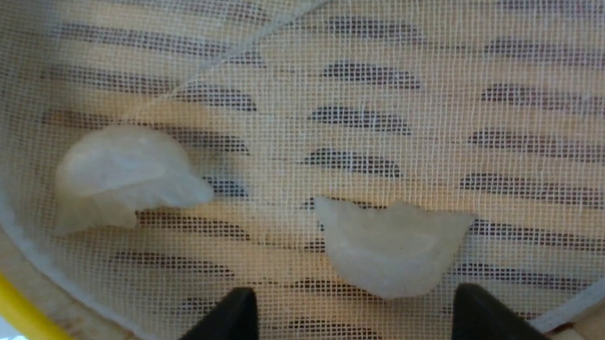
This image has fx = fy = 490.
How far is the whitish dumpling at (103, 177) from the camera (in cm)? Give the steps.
Actual size ≈ 3.9 cm
Endpoints: (54, 183), (191, 169)
Size in pixels = √((191 - 54)² + (183 - 169)²) = 138 px
Distance = focal length × actual size / size in pixels = 490 × 3.9 / 138 = 13.8 cm
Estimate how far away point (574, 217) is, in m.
0.148
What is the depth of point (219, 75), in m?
0.149
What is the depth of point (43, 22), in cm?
14.6
